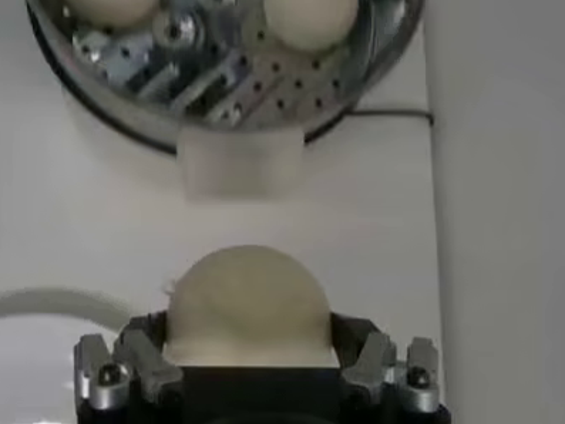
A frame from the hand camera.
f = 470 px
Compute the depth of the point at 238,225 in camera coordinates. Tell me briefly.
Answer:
The point at 238,225 is at a depth of 49.8 centimeters.
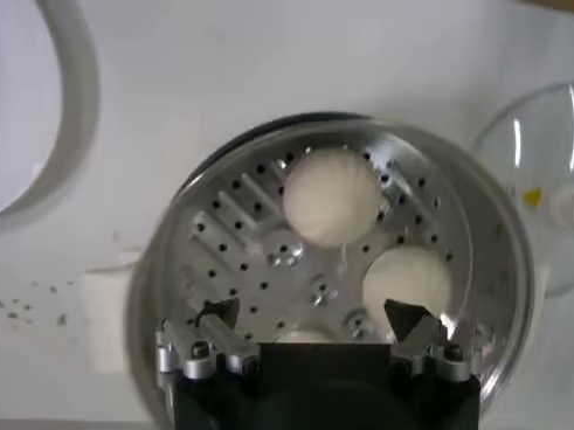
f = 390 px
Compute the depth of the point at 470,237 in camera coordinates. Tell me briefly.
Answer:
The point at 470,237 is at a depth of 33.7 centimeters.
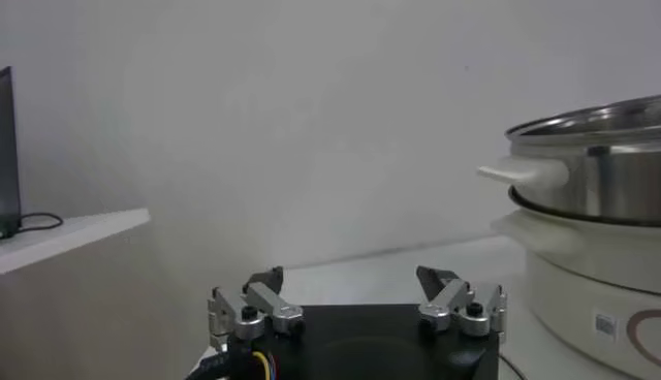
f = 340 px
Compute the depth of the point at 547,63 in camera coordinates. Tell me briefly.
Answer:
The point at 547,63 is at a depth of 58.5 centimeters.
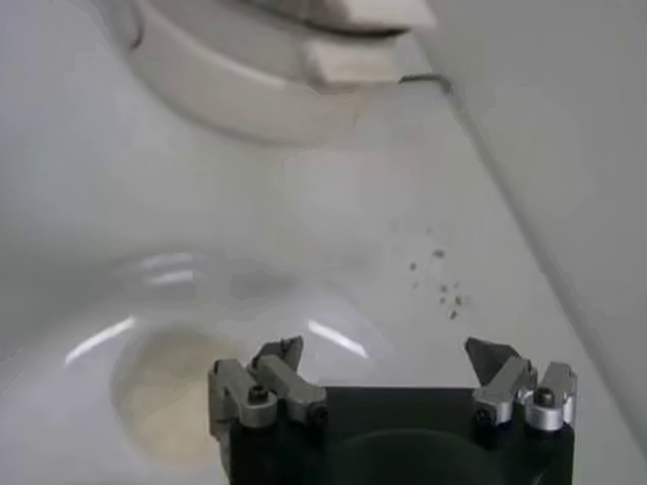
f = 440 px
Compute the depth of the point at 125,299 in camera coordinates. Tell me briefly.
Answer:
The point at 125,299 is at a depth of 31.4 centimeters.
